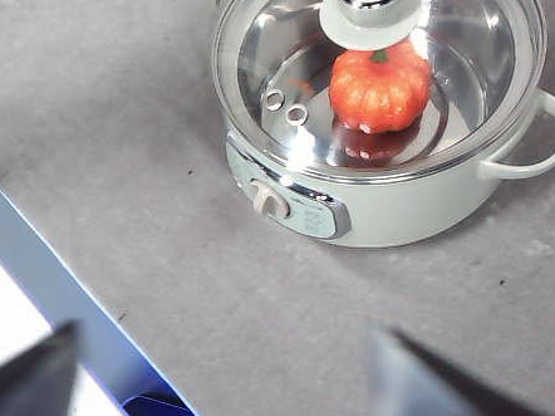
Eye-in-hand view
1. What is the depth gap between the gripper fingertips and the orange pumpkin at (378, 86), along the approach direction only?
34.1 centimeters
2. Is the tool tip left of the orange pumpkin at (378, 86)? Yes or no?
yes
3. how far till the fingertips are even with the pot at (386, 195)
25.8 centimeters
4. wrist view, how much up or down to line the jaws with the orange pumpkin at (378, 86)?
1.2 centimeters up
5. Is the gripper pointing at the pot at (386, 195) tightly enough, meaning within 5 centimeters? Yes or no?
no
